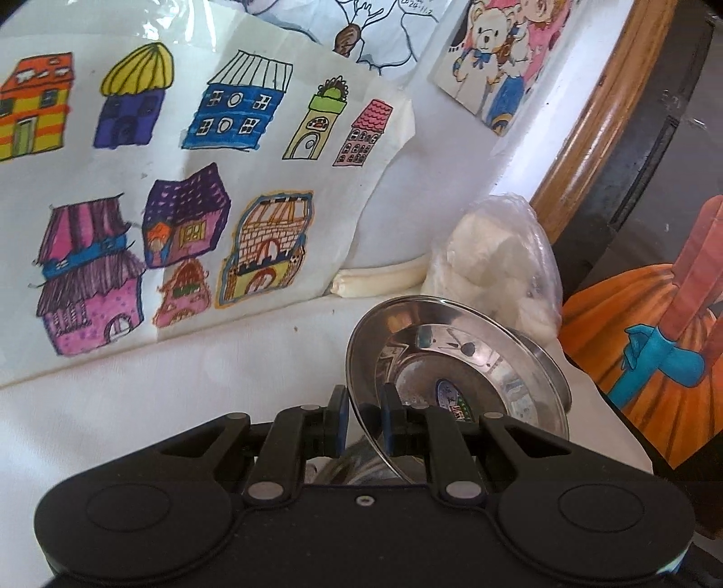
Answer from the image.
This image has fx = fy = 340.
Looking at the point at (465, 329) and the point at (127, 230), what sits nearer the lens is the point at (127, 230).
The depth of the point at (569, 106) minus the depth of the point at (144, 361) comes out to 21.8cm.
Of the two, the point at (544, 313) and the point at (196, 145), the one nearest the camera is the point at (196, 145).
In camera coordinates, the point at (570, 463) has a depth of 6.1cm.
